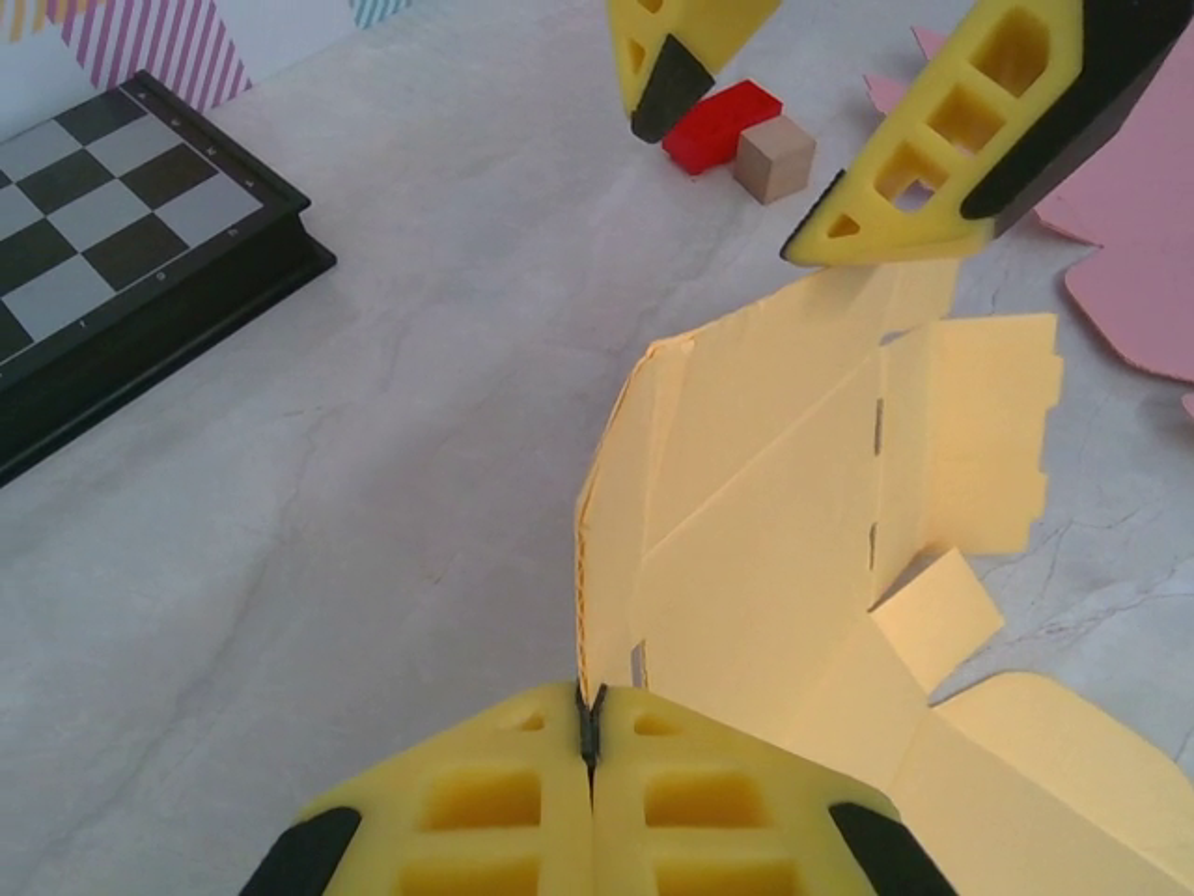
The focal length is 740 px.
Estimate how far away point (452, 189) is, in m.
0.427
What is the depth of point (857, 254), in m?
0.140
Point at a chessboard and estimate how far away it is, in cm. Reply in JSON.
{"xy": [152, 238], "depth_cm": 35.7}
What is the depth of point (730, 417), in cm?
13.5
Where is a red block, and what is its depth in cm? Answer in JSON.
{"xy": [702, 144], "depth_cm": 40.5}
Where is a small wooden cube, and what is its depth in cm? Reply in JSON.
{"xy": [773, 167], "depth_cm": 38.6}
